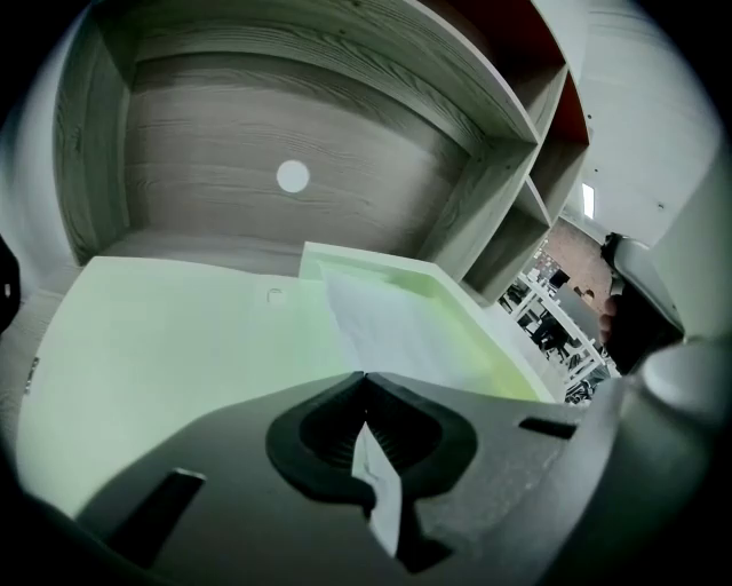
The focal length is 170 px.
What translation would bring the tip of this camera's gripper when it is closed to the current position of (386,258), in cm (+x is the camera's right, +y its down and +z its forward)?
(2.3, -10.3, 14.6)

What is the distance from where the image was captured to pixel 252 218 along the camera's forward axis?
25.1 cm

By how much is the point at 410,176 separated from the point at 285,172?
21.4 cm

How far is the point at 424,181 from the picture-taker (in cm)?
28.9

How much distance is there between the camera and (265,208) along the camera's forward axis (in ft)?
0.82

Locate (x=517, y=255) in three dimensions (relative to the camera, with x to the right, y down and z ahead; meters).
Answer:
(0.435, -0.101, 0.395)

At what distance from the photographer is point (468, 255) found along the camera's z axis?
28.6 centimetres

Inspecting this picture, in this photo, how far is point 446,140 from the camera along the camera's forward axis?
0.24 m

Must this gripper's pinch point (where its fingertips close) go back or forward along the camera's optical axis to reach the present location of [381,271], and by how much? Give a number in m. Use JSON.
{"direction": "forward", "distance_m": 0.139}

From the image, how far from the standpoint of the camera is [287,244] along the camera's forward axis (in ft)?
0.99

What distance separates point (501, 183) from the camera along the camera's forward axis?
0.22 metres

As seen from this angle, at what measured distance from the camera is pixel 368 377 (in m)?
0.10

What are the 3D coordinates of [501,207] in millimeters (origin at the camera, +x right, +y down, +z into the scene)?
(226, -139, 226)

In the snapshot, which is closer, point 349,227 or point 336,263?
point 336,263

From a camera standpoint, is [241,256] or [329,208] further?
[329,208]

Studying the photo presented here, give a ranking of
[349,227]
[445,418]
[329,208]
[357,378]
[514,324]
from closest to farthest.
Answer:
[445,418], [357,378], [329,208], [349,227], [514,324]

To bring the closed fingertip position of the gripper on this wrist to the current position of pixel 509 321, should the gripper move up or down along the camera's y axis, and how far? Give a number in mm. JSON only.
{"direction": "down", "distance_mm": 36}

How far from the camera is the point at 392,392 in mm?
80

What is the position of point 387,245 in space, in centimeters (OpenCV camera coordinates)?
(4.8, -10.0, 37.0)

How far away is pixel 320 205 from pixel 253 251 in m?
0.14

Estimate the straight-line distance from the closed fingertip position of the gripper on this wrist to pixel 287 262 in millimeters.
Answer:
245

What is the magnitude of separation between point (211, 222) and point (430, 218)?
428 mm

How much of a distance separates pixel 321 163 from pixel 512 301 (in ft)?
11.39

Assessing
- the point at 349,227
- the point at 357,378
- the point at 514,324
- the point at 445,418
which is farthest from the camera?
the point at 514,324

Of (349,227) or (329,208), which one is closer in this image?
(329,208)

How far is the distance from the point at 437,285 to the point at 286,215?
280mm

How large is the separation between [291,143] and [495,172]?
13.43 inches
